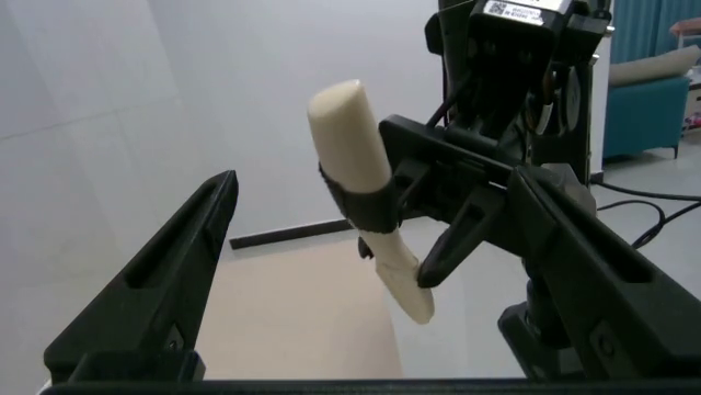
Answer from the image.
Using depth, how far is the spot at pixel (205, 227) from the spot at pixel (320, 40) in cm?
164.8 cm
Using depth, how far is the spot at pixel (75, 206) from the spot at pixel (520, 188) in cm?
95.9 cm
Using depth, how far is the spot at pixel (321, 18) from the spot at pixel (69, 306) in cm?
141.6 cm
